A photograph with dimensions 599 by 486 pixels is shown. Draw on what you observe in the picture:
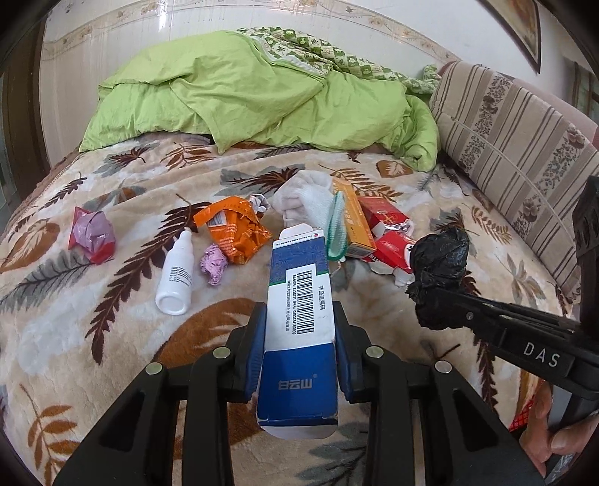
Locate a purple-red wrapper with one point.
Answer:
(91, 239)

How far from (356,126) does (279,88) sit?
0.734 feet

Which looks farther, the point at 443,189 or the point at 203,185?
the point at 443,189

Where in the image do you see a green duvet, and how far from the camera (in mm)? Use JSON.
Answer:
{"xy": [261, 97], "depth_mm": 434}

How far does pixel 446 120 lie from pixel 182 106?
2.465ft

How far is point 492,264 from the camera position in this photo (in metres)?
0.29

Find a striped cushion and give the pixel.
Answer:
(524, 142)

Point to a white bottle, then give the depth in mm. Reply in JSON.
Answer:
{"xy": [175, 276], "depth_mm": 166}

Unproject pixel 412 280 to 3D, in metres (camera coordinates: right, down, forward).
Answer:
(0.129, 0.036, 0.238)

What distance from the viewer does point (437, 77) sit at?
0.66m

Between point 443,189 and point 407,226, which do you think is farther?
point 443,189

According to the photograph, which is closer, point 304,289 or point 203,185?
point 304,289

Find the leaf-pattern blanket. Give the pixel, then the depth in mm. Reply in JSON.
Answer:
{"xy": [112, 336], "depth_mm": 134}

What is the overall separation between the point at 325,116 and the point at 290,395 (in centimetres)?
61.2

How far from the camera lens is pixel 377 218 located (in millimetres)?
279

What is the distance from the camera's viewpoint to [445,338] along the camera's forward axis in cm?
18.2

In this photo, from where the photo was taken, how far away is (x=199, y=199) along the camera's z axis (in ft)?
0.97

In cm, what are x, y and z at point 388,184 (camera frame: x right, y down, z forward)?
(18.7, -13.5, 44.0)

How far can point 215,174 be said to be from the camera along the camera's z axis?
1.150ft

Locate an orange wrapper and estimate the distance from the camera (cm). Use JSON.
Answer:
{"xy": [235, 232], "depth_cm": 20.8}

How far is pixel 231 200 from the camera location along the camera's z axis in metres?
0.21

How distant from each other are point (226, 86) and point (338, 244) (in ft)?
1.50

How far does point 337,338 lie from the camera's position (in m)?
0.09
